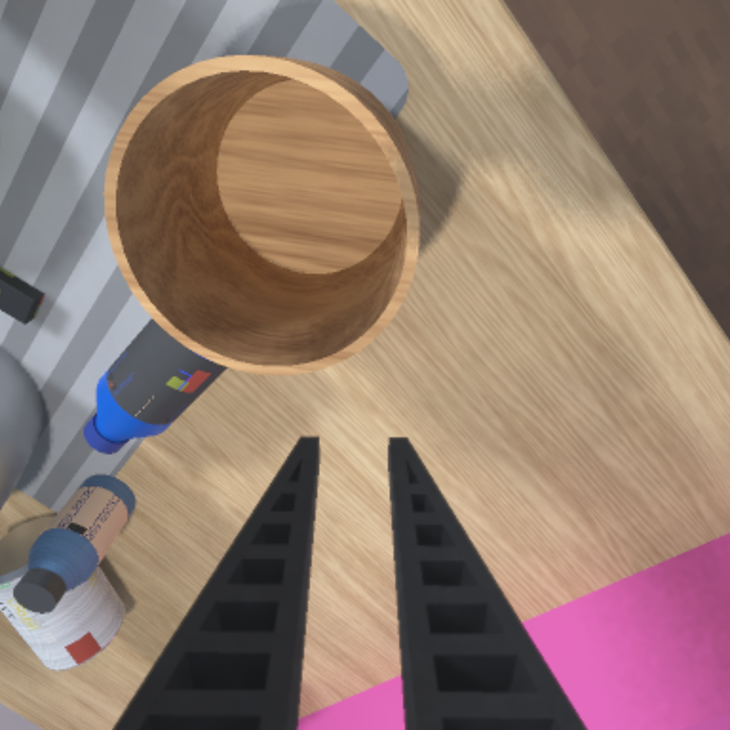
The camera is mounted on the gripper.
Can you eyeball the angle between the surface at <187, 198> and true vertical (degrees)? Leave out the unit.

4

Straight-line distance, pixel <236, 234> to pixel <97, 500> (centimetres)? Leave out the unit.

24.2

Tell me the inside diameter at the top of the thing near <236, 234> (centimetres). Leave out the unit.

12.2

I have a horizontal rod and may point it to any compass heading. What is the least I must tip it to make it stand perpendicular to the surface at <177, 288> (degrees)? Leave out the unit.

1

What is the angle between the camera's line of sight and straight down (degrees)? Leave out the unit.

29

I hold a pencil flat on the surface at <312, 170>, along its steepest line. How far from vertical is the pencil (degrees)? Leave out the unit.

90

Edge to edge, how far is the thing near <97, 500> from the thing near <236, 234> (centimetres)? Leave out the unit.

22.6

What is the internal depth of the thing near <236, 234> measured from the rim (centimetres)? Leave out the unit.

11.3

